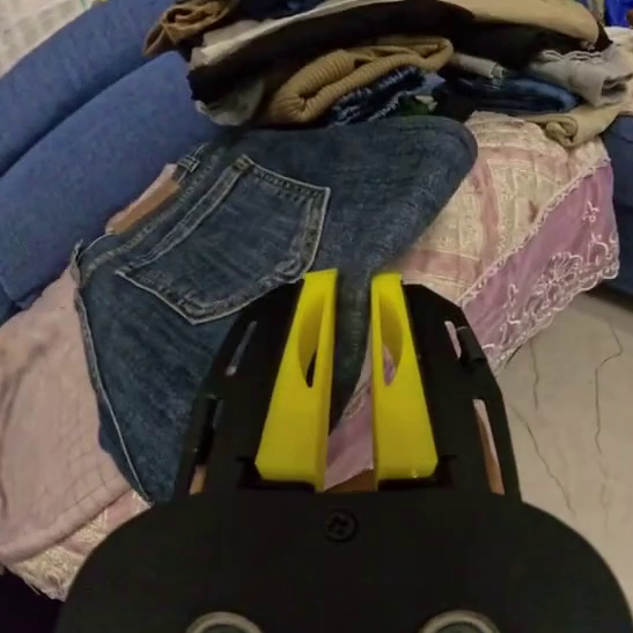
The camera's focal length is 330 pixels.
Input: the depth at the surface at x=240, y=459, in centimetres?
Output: Roughly 6.8 centimetres from the viewpoint.
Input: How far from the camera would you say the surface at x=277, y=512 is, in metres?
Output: That's 0.053 metres.
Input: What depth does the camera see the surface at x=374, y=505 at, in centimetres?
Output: It's about 5.2 centimetres away.
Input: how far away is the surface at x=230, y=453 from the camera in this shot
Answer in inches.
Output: Roughly 2.7 inches from the viewpoint.
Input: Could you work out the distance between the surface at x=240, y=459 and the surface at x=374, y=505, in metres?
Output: I'd say 0.031 metres.
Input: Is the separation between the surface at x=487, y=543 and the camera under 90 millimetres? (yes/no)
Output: yes
